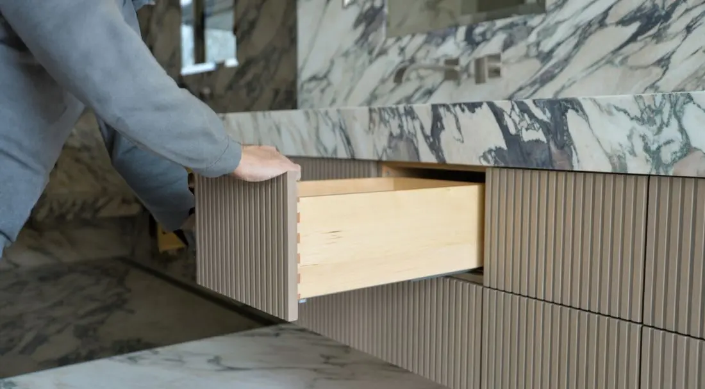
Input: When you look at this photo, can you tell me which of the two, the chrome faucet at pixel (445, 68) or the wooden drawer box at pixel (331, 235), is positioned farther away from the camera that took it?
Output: chrome faucet
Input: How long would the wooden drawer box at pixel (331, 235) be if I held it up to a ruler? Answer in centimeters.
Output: 54.4
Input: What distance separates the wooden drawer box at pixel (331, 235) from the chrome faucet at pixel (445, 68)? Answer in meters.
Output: 0.863
